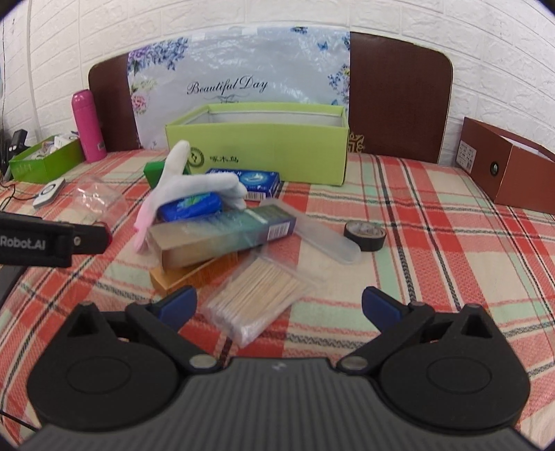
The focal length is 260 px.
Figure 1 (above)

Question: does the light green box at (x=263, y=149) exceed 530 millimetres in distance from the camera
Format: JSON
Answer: {"estimate": false}

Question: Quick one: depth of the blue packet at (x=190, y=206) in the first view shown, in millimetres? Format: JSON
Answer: {"estimate_mm": 232}

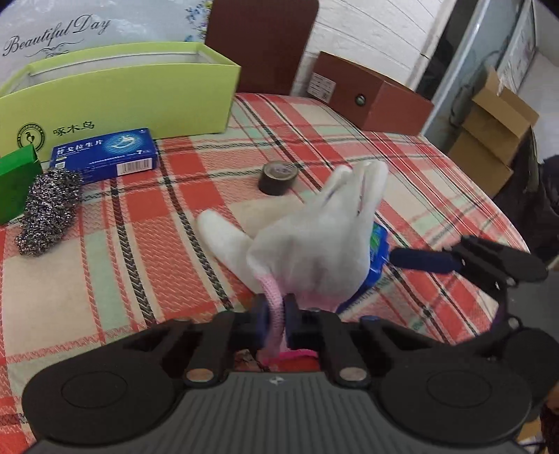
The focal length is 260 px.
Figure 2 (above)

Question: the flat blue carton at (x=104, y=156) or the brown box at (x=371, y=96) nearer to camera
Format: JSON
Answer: {"estimate": "flat blue carton"}

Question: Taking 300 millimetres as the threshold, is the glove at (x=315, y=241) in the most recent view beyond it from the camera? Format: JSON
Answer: {"estimate": false}

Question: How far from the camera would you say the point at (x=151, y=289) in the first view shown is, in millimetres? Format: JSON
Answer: {"estimate_mm": 219}

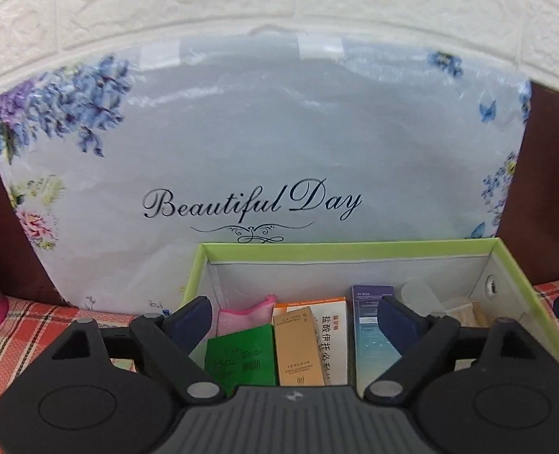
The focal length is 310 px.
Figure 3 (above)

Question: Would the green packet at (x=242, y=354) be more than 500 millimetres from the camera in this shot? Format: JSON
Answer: {"estimate": false}

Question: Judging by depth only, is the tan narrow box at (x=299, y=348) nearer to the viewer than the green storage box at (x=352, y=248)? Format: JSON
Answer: {"estimate": true}

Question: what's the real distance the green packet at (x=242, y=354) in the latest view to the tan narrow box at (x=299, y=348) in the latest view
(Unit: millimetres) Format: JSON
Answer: {"estimate_mm": 46}

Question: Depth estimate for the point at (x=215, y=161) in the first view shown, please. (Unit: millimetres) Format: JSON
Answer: {"estimate_mm": 380}

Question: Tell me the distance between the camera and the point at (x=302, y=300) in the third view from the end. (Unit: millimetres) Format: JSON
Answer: {"estimate_mm": 215}

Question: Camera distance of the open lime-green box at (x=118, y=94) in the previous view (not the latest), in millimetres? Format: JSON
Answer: {"estimate_mm": 187}

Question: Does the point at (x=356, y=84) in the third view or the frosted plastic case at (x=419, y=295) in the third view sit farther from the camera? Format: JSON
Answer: {"estimate": "frosted plastic case at (x=419, y=295) in the third view"}

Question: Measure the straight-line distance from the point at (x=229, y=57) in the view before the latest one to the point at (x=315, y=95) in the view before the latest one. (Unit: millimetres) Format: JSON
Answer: {"estimate_mm": 212}

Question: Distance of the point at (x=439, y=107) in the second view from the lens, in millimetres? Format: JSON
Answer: {"estimate_mm": 869}

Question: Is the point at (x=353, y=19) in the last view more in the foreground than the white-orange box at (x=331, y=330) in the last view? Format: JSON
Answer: {"estimate": true}

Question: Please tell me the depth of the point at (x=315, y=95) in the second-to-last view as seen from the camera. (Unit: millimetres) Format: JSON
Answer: {"estimate_mm": 498}

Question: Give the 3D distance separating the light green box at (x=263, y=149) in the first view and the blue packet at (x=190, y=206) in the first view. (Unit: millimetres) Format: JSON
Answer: {"estimate_mm": 162}

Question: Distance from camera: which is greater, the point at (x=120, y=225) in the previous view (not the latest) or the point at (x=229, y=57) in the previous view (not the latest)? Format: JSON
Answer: {"estimate": "point at (x=229, y=57) in the previous view (not the latest)"}

